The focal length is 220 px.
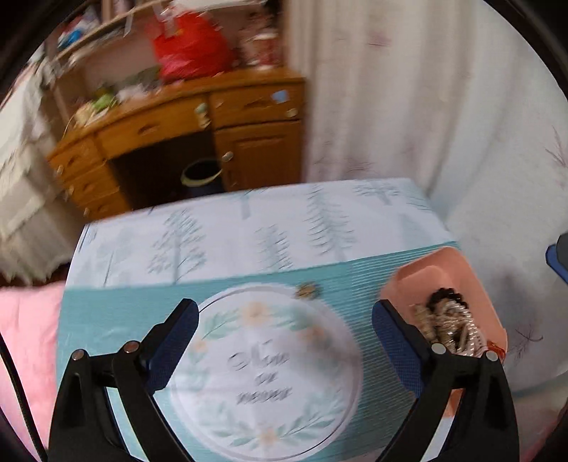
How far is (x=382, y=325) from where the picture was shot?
0.323 ft

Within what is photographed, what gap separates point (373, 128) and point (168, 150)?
3.676ft

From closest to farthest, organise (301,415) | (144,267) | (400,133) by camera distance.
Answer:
1. (301,415)
2. (144,267)
3. (400,133)

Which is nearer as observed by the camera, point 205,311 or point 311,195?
point 205,311

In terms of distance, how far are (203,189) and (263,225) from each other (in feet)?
2.80

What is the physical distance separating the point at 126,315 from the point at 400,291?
0.35 m

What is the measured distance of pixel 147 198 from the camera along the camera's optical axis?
1.05 metres

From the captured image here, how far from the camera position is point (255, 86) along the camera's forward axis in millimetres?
617

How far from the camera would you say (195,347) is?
20.5 centimetres

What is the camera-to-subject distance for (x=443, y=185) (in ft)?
1.09

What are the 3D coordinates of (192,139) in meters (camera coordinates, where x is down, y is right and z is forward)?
(-0.561, -0.497, 1.045)

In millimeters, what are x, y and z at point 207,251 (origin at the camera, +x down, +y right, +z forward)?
(14, -100, 277)

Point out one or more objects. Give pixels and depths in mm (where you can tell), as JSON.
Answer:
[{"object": "small table", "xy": [248, 227], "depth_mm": 300}, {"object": "small gold brooch", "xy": [307, 290], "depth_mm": 244}, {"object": "tray", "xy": [444, 274], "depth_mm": 250}, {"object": "bin", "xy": [200, 174], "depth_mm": 1114}, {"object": "round white emblem", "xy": [269, 373], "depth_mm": 192}, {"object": "pink cushion", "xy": [24, 338]}]

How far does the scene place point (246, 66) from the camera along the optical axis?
77.8 cm

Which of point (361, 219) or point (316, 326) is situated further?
point (361, 219)

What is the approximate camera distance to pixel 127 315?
0.717 ft

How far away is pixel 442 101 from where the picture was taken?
0.24 metres

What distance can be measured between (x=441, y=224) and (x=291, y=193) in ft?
0.88
